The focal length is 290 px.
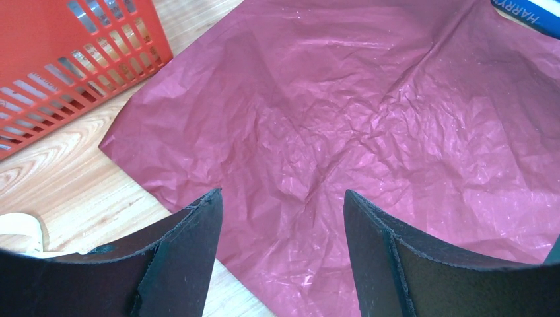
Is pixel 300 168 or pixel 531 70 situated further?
pixel 531 70

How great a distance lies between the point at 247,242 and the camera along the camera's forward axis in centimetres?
35.0

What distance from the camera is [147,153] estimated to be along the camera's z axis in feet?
1.18

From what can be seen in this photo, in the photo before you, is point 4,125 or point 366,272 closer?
point 366,272

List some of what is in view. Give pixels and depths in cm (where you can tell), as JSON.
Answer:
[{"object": "cream ribbon", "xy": [19, 228], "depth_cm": 35.3}, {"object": "blue-edged book", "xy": [528, 10]}]

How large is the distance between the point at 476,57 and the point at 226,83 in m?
0.37

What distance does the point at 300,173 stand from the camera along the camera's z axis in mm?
374

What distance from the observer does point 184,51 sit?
38.8cm

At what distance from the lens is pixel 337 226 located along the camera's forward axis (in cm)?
35.5

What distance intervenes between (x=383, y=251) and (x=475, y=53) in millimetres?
462

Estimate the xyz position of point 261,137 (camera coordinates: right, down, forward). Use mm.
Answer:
(-33, -32, 386)

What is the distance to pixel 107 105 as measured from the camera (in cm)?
39.7

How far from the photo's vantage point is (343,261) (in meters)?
0.34

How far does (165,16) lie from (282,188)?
12.95 inches

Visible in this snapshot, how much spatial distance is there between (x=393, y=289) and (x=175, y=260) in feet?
0.21

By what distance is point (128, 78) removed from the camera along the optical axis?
1.216ft

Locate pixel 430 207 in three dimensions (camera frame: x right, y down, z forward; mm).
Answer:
(186, 59, 362)

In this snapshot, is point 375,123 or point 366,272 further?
point 375,123
